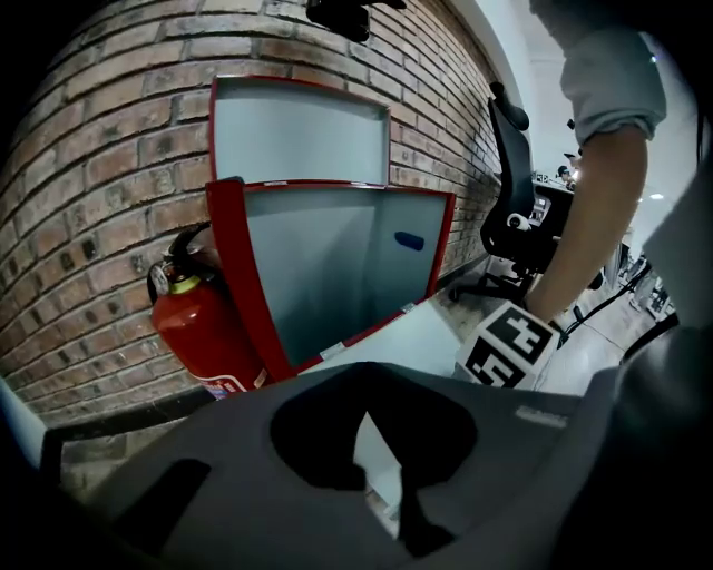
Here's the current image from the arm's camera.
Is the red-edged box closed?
No, it's open.
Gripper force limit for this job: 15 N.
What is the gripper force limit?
The gripper force limit is 15 N.
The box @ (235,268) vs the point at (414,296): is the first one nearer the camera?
yes
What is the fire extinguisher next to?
It is next to the open metal box, by the brick wall.
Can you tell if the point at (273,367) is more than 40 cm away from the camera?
no
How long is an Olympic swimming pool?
50 metres.
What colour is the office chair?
The office chair is black.
